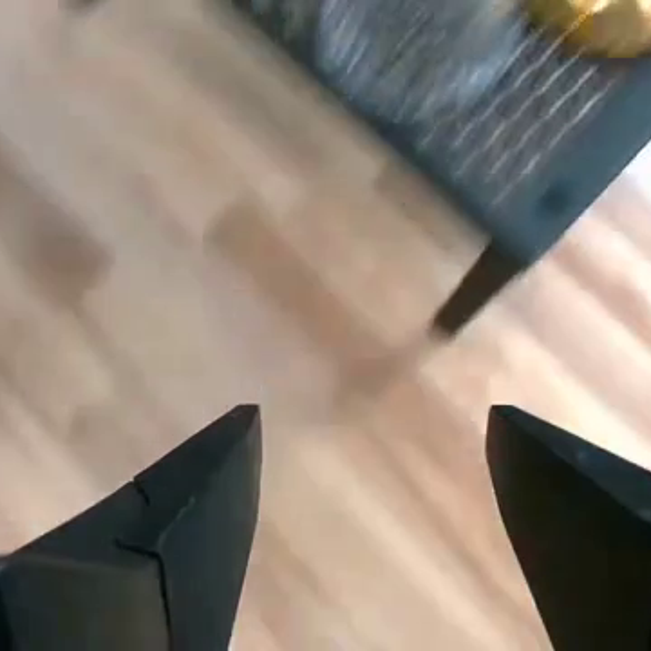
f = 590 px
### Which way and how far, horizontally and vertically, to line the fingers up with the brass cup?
Right by 9.1 centimeters; up by 8.3 centimeters.

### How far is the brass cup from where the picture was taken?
Approx. 20.7 centimeters.

